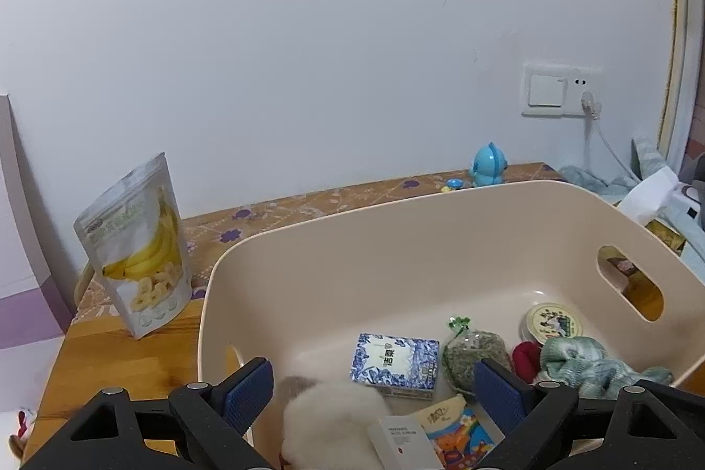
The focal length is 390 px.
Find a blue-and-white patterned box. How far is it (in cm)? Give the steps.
Position in the image: (395, 360)
Endpoints: (352, 360), (437, 370)
Size in pixels = sqrt((437 - 352)^2 + (370 - 360)^2) = 86 px
Actual size ≈ 6.3 cm
Depth = focal length * actual size / size in pixels = 390 * 6.3 / 86 = 28.6 cm
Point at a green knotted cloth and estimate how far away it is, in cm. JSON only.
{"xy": [586, 365], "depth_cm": 19.5}
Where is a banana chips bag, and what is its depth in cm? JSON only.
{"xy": [136, 242], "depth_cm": 31.4}
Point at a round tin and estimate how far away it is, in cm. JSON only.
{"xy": [554, 323], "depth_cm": 30.2}
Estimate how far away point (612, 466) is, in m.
0.06
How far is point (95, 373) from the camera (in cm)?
30.9
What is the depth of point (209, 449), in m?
0.07
